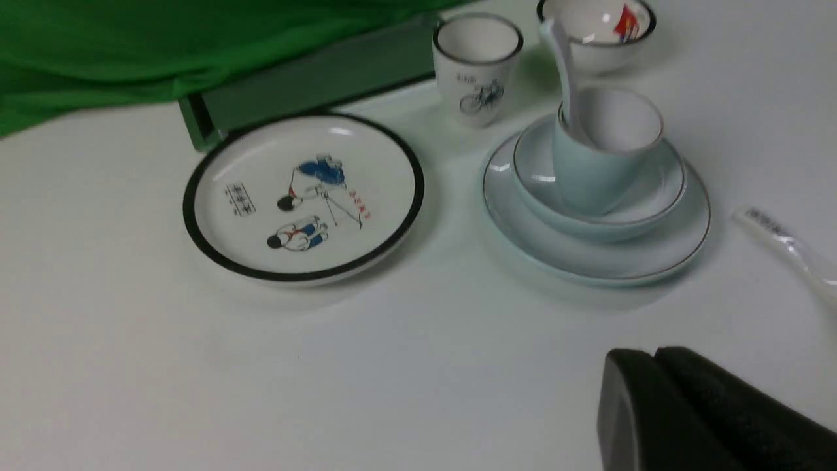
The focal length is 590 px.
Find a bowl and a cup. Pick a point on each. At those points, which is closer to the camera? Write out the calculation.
Bowl: pixel (609, 25), depth: about 60.1 cm
Cup: pixel (478, 40), depth: about 52.6 cm
Comparison: 52.6 < 60.1
Closer: cup
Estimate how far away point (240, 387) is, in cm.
38.3
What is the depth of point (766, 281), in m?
0.438
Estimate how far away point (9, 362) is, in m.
0.396
